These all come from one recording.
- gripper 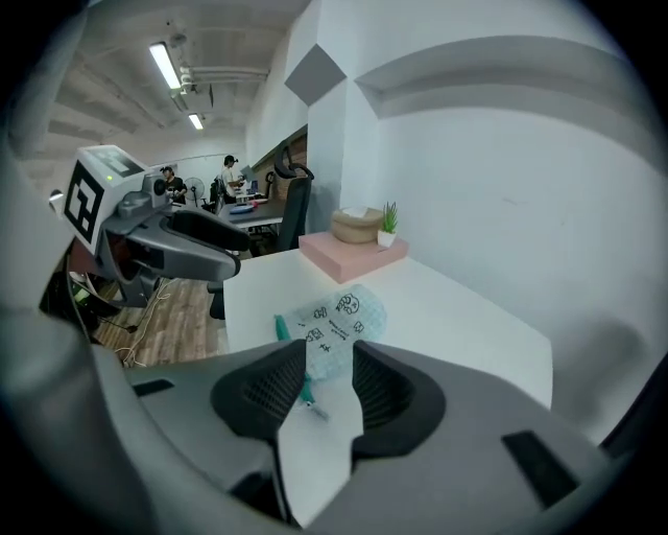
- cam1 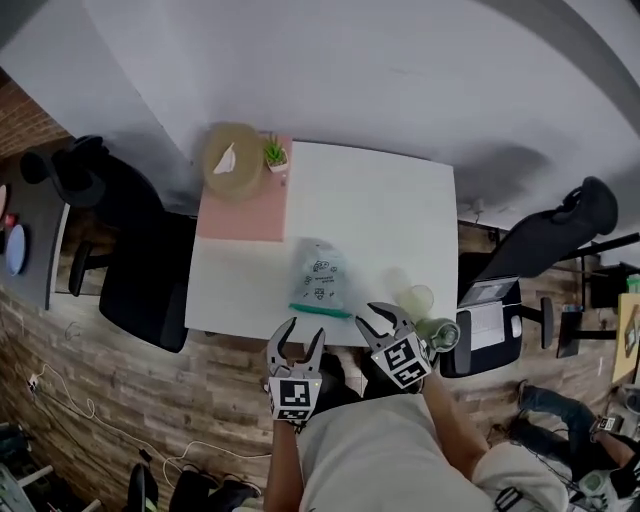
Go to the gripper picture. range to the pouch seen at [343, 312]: 26.8 cm
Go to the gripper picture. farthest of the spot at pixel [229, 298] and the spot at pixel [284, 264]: The spot at pixel [284, 264]
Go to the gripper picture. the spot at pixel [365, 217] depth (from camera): 45.8 cm
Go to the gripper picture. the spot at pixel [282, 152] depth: 55.6 cm
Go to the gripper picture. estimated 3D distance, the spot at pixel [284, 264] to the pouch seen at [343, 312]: 28.2 cm
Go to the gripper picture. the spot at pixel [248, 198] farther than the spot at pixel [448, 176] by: 230.9 cm
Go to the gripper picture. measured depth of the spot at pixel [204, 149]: 292.9 cm
